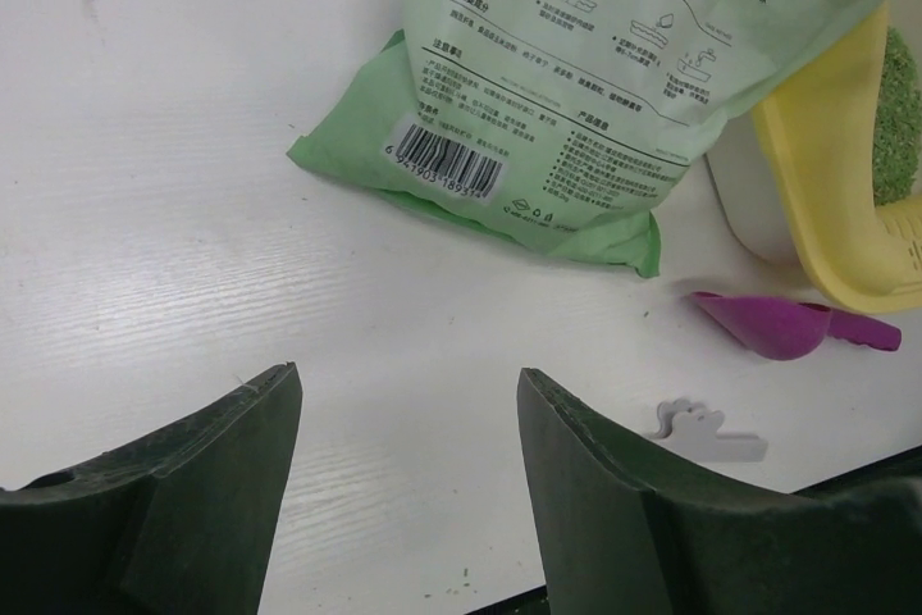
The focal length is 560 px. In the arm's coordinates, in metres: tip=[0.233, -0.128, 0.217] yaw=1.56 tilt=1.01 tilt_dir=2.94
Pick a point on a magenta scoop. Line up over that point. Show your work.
Magenta scoop: at (780, 326)
Spot straight below the gripper: (329, 369)
Offset right in the image: about 0.315 m
Offset up in the image: about 0.030 m
Image right, in the arm's axes = (cos(yaw), sin(yaw)) = (cos(1.56), sin(1.56)) = (0.011, 1.000)
Image up, in the arm's axes = (-sin(yaw), cos(yaw)) = (-1.000, 0.011)
Move = offset right * image right + offset up * image up = 0.315 * (0.011, 1.000) + 0.030 * (-1.000, 0.011) = (-0.027, 0.315) m
Goal = tip + move = (0.233, -0.128) + (-0.027, 0.315) = (0.206, 0.187) m
Distance to move = sqrt((-0.027)^2 + 0.315^2) = 0.316 m
Lined up before the move (within 0.02 m)? 0.316 >= 0.02, so no
